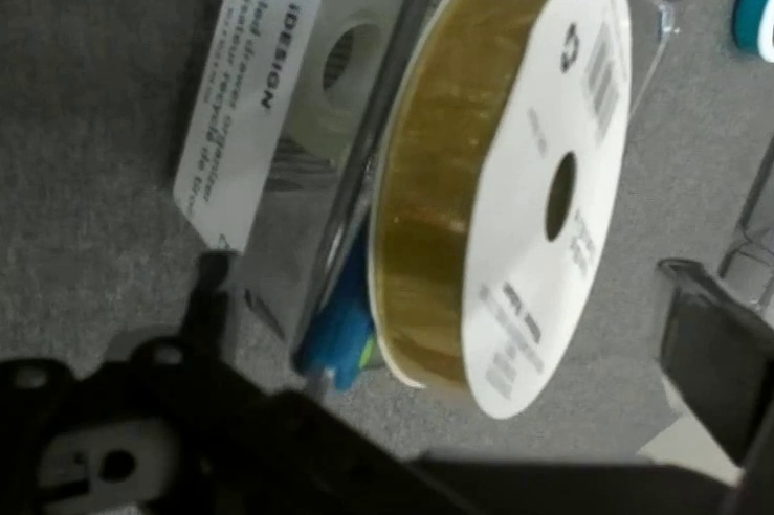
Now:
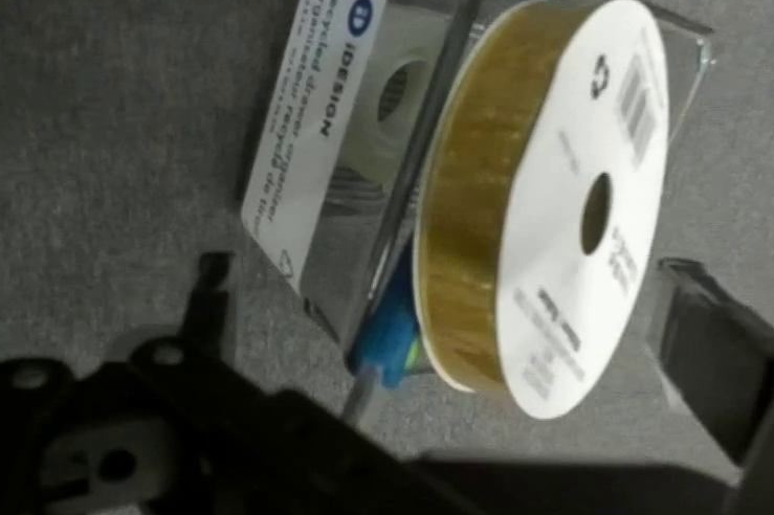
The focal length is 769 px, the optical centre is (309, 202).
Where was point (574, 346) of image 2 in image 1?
[535, 340]
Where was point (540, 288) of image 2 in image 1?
[505, 281]
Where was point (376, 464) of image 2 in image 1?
on the gripper
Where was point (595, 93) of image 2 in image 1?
[565, 66]
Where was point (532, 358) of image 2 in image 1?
[495, 356]
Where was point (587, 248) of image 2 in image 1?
[550, 234]
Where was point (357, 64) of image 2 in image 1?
[302, 28]
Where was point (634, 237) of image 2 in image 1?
[593, 218]
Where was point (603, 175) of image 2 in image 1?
[569, 154]
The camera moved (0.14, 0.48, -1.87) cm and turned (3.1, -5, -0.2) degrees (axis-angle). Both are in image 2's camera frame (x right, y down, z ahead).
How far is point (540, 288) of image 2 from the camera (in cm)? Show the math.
Same point in image 1: (505, 281)
Lens distortion: small
Corrected for the turn = (505, 281) rotated by (-3.1, 5, 0.2) degrees = (580, 327)
Parallax in x = 580 − 540 = 40 px
Pixels from centre = 580 − 309 = 271 px
Depth = (focal length × move right − pixels from centre × move ahead) ÷ parallax = (769 × 0.14 − 271 × (-1.87)) ÷ 40 = (107.66 − (-506.77)) ÷ 40 = 614.43 ÷ 40 = 15.4 cm
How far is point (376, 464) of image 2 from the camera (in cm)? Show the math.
Same point in image 1: it moves with the camera, so can't triangulate
Depth ≈ 8.6 cm
